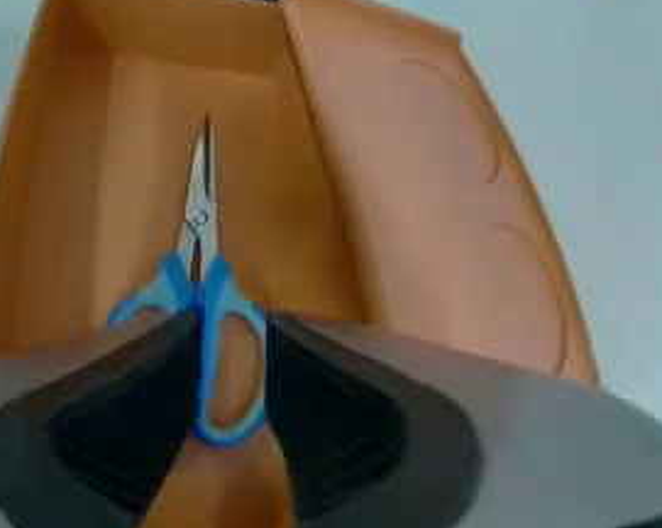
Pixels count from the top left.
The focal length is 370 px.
From where the picture was taken, pixel (436,277) is about 18.7 centimetres away.
Measured from the camera, pixel (470,226) is 21.1 centimetres away.
The range from the camera to pixel (516,292) is 21.9 centimetres.
The Euclidean distance from pixel (436,277) to pixel (62,81) measures 22.3 centimetres.
The range from the camera to pixel (348,101) is 18.3 centimetres.
From where the picture was taken, pixel (120,40) is about 16.1 centimetres away.
